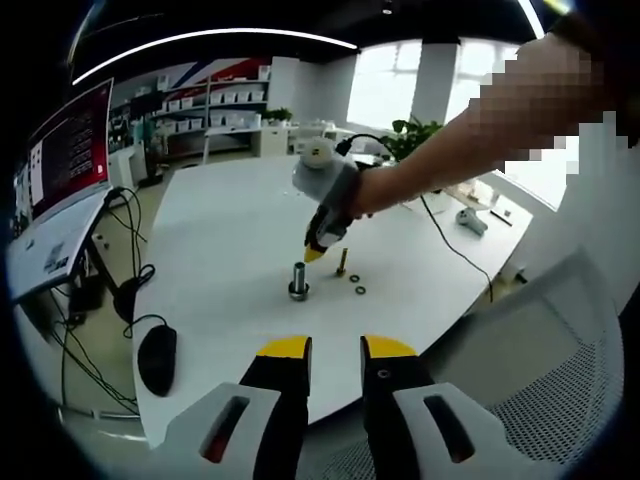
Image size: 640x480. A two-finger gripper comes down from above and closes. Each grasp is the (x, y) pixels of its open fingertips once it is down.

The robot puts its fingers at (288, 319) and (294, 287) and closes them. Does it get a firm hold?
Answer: No

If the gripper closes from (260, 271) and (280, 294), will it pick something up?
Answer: No

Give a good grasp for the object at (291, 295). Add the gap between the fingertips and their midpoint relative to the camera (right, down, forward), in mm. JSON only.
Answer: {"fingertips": [[281, 278], [317, 281]], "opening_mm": 59, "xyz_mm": [-52, 61, 338]}

